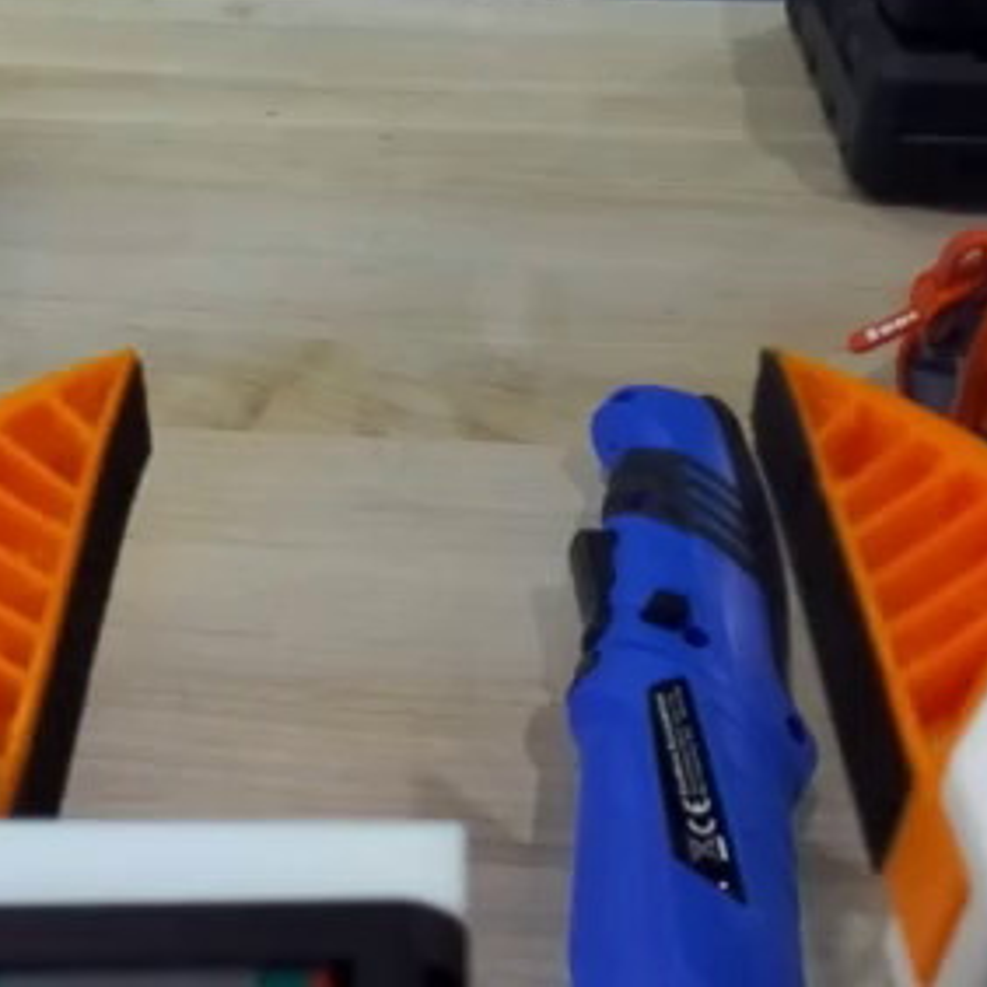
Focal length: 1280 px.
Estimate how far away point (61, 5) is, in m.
0.630
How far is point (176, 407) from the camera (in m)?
0.411
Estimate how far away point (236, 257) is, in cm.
47.4
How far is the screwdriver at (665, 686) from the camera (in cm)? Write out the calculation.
True span ≈ 5.0 cm
Edge pixels: (568, 686), (789, 686)
Span in the image = 789 - 568 = 221 px
Depth = focal length * true span / span in the image = 1280 * 5.0 / 221 = 29.0 cm
